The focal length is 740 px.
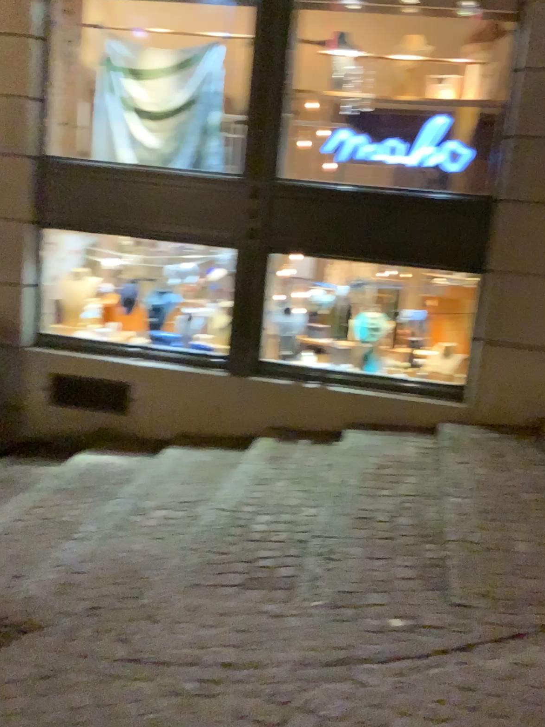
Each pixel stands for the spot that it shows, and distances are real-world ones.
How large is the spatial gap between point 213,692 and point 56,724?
1.58 ft

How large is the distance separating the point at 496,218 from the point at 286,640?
3.31 meters

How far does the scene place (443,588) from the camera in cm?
300

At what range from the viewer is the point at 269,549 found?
350cm

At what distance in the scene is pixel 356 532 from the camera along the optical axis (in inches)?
142

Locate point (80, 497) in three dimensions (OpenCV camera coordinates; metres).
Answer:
(-1.12, 0.79, 4.40)

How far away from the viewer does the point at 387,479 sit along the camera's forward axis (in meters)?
4.28

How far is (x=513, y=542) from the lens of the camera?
132 inches

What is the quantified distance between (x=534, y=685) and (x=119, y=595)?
168cm

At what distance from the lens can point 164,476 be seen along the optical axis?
4681 millimetres

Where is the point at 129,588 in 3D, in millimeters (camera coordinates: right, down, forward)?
(-608, 958, 3191)

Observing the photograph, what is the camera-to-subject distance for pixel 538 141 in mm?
4823

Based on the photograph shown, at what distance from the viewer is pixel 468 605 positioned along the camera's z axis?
2.85 metres

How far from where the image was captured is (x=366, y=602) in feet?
9.65

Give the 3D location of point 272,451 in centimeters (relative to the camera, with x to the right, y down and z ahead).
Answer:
(0, 59, 496)

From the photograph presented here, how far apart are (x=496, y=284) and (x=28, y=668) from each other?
3.68 meters
